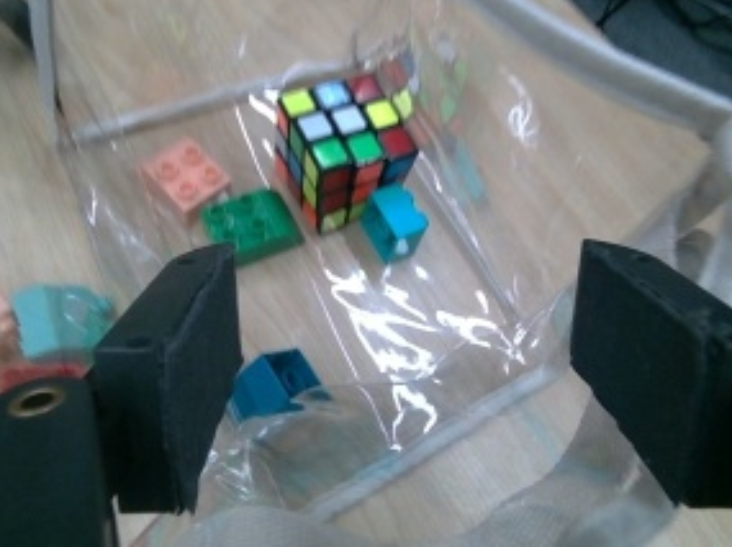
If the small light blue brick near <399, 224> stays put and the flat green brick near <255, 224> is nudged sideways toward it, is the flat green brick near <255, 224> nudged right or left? right
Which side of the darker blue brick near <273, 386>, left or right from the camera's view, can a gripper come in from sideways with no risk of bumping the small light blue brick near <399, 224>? left
